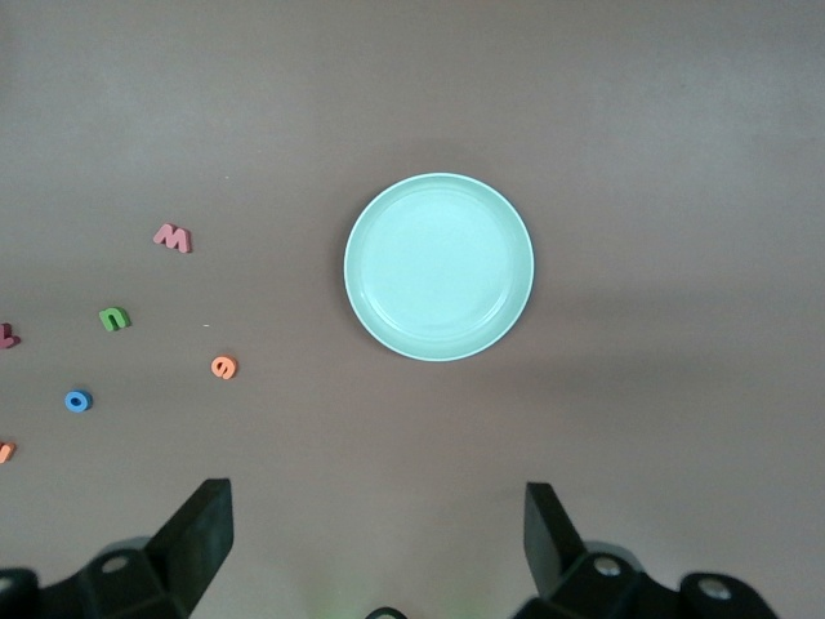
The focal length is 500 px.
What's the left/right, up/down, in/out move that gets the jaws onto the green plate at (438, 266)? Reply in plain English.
0.04 meters to the right, 0.06 meters up and 0.39 meters forward from the fingertips.
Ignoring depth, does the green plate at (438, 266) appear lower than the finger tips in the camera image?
No.
